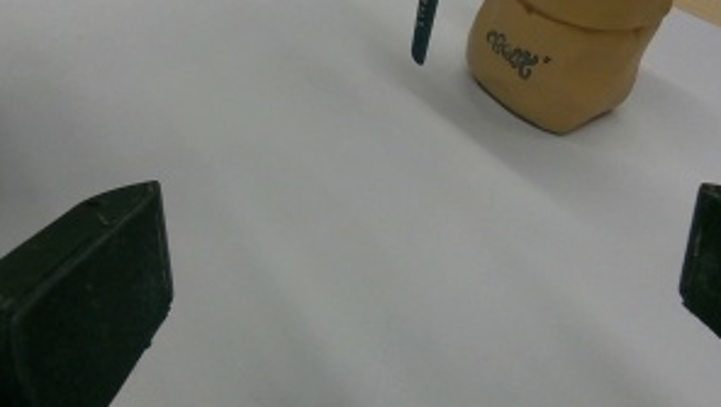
Question: How far back from the lens is the pot at (571, 35) (meters)? Leave out the unit.
Answer: 0.216

Question: How far back from the lens is the spot at pixel (678, 271) (meters)? Leave out the unit.
Answer: 0.201

Question: How far back from the lens is the spot at pixel (420, 269) (meters)? Leave out the unit.
Answer: 0.201

